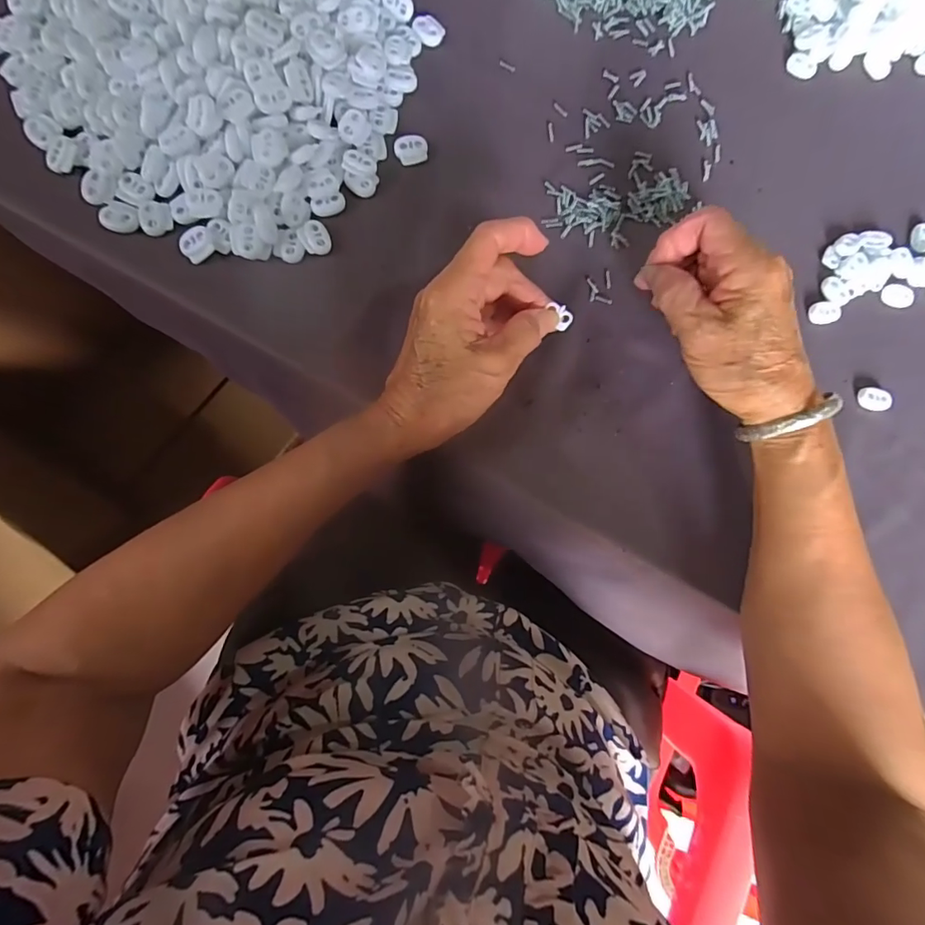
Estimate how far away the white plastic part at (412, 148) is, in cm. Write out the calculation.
Opposite edges: (393, 150), (428, 150)
Actual span ≈ 2.4 cm
Apparent span = 428 - 393 = 35 px
Focal length ≈ 490 px
Distance = focal length * actual span / apparent span = 490 * 2.4 / 35 = 33.6 cm
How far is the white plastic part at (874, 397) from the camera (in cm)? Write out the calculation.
Opposite edges: (856, 399), (893, 399)
Actual span ≈ 2.6 cm
Apparent span = 893 - 856 = 37 px
Distance = focal length * actual span / apparent span = 490 * 2.6 / 37 = 34.4 cm
